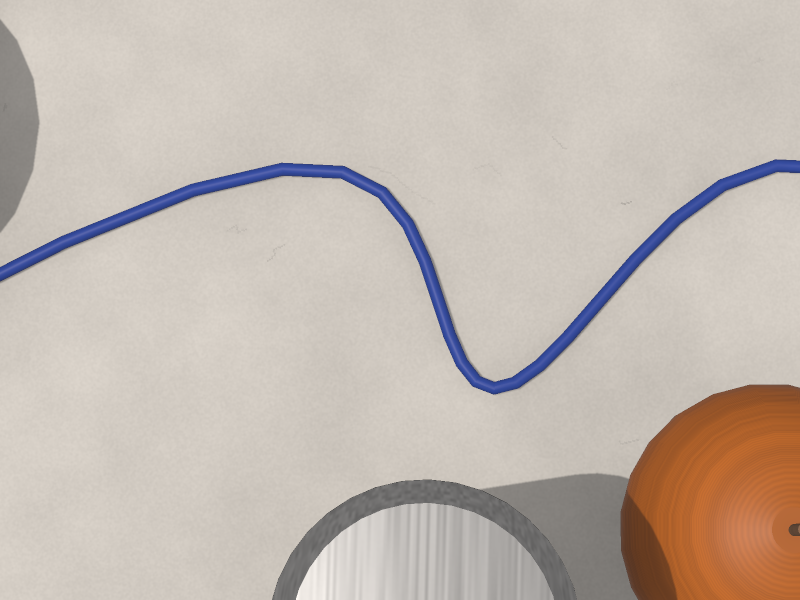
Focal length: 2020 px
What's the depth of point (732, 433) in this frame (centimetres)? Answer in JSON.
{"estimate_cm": 42.2}
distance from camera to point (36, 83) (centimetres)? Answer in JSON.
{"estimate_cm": 48.4}
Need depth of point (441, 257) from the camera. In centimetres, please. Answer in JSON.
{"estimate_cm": 47.8}
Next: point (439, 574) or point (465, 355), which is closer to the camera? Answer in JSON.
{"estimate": "point (439, 574)"}
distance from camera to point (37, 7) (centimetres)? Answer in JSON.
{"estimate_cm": 48.6}
